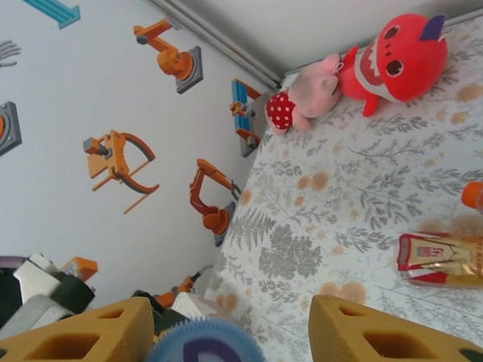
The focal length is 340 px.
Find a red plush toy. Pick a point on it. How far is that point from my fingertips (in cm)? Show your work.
Where the fingertips would meet: pixel (231, 313), depth ≈ 9.4 cm
Red plush toy: pixel (401, 64), depth ≈ 46.6 cm
Ahead = object depth - fingertip depth = 46.6 - 9.4 = 37.2 cm
Right of the fingertips ≈ 24.1 cm
Down from the fingertips ≈ -21.2 cm
Total distance = √(ahead² + right² + down²) = √(37.2² + 24.1² + (-21.2)²) = 49.1 cm
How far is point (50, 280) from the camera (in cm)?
18.0
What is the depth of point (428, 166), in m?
0.465
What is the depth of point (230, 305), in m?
0.693
